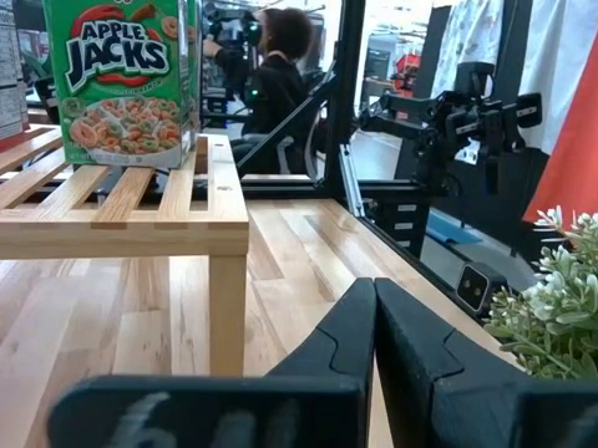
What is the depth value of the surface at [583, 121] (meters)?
1.994 m

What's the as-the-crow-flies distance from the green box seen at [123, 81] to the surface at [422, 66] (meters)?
3.672 m

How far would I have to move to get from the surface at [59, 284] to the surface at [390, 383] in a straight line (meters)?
0.475 m

